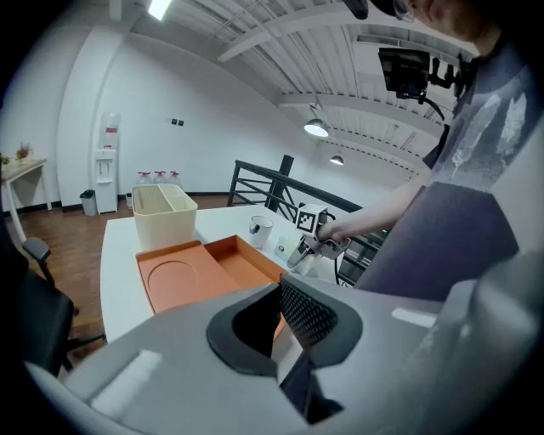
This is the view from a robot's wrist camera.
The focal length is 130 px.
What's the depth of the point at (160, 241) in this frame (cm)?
roughly 23.2 cm
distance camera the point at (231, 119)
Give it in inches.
roughly 79.5 in
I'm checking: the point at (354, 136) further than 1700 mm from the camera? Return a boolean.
true
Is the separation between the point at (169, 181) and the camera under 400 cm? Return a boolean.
true
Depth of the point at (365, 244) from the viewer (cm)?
roughly 90.6 cm
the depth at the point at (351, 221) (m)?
roughly 0.299 m
